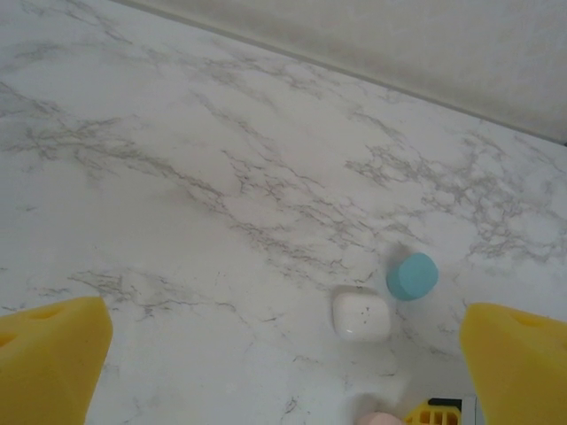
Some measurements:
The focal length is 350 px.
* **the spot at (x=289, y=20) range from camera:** 47.5 cm
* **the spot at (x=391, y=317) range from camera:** 36.2 cm
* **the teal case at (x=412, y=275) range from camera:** 36.4 cm
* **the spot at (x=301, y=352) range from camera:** 30.9 cm
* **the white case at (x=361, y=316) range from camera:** 32.4 cm
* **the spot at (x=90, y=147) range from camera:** 31.8 cm
